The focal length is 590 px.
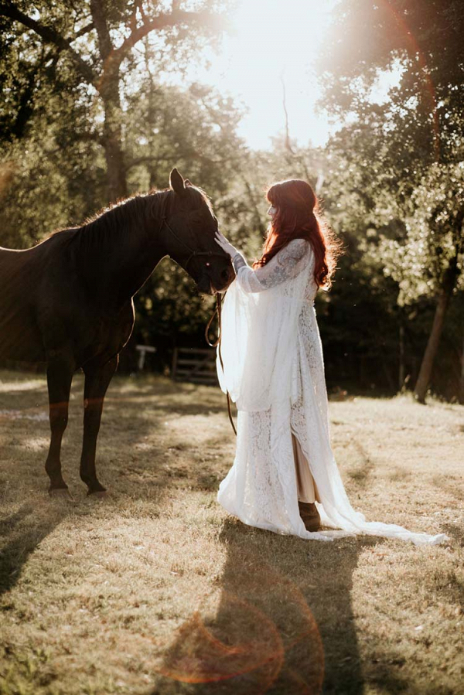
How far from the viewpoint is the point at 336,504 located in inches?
191

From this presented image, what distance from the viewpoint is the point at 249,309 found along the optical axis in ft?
16.3

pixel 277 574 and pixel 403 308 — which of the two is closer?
pixel 277 574

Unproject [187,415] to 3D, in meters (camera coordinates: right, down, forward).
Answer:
(-0.92, 1.41, 12.27)

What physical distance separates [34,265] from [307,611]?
382 centimetres

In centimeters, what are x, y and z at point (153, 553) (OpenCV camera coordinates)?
(-55, 145, 418)

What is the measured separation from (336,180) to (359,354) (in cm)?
2116

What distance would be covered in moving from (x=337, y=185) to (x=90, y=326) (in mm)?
8548

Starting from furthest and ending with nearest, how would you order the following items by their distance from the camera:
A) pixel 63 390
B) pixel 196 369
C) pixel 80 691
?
pixel 196 369
pixel 63 390
pixel 80 691

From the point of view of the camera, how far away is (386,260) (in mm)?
16328

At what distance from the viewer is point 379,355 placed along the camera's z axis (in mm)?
31719

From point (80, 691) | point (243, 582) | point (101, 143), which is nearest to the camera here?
point (80, 691)

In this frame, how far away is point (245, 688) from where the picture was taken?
2584 mm

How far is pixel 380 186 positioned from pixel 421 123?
4.81ft

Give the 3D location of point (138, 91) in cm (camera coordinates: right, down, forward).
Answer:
(-229, -625, 1448)

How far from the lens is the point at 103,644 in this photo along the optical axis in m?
2.92

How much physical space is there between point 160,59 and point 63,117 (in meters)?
3.40

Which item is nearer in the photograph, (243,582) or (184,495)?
(243,582)

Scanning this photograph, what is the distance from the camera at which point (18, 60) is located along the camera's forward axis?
11539 millimetres

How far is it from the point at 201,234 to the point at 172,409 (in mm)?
8535

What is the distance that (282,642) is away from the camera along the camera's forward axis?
2975mm

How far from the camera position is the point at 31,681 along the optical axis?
261 cm

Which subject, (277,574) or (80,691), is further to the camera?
(277,574)
